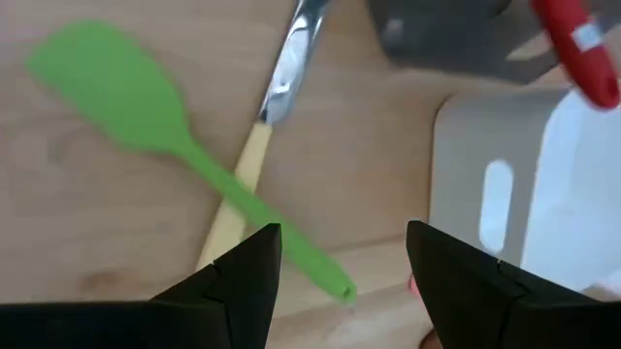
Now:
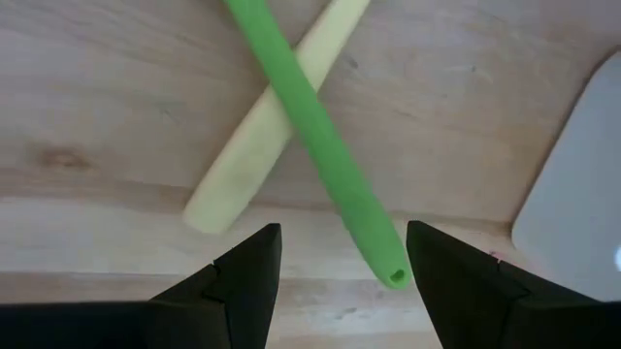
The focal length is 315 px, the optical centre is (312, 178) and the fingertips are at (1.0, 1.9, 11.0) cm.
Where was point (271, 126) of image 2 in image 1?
[233, 222]
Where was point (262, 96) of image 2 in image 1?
[221, 205]
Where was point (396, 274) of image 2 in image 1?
[346, 291]
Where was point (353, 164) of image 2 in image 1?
[287, 229]
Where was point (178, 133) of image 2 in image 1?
[173, 242]
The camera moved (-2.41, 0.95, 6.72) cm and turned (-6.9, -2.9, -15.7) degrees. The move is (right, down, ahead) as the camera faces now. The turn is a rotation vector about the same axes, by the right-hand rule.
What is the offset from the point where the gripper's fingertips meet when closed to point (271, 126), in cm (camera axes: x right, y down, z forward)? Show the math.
Match in image 1: (233, 222)
Lens distortion: small
Without the rotation = (233, 222) rotated by (6.9, 2.9, 15.7) degrees = (246, 164)
Parallax in y = 164 - 126 = 38 px
Pixels from centre = 164 - 178 = -14 px
Depth = (focal length × move down - pixels from centre × move ahead) / parallax = (315 × 0.95 - (-14) × 6.72) / 38 = (299.25 - (-94.08)) / 38 = 393.33 / 38 = 10.4 cm
Right of the camera = (x - centre x) × depth / focal length = (271 - 312) × 10.4 / 315 = -1.4 cm
Down from the camera = (y - centre y) × depth / focal length = (126 - 178) × 10.4 / 315 = -1.7 cm
Offset = (right, down, depth) - fingertips = (-1.4, -1.7, 10.4) - (1.0, 1.9, 11.0) = (-2.4, -3.6, -0.6) cm
Between the fingers? no
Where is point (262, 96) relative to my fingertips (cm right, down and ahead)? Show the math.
Match in image 1: (221, 205)
Lens distortion: small
Without the rotation = (221, 205) rotated by (6.9, 2.9, 15.7) degrees = (239, 144)
Parallax in y = 144 - 96 = 48 px
Pixels from centre = 144 - 178 = -34 px
Depth = (focal length × move down - pixels from centre × move ahead) / parallax = (315 × 0.95 - (-34) × 6.72) / 48 = (299.25 - (-228.48)) / 48 = 527.73 / 48 = 11.0 cm
Right of the camera = (x - centre x) × depth / focal length = (262 - 312) × 11.0 / 315 = -1.7 cm
Down from the camera = (y - centre y) × depth / focal length = (96 - 178) × 11.0 / 315 = -2.9 cm
Offset = (right, down, depth) - fingertips = (-1.7, -2.9, 11.0) - (1.0, 1.9, 11.0) = (-2.7, -4.8, 0.0) cm
Between the fingers? no
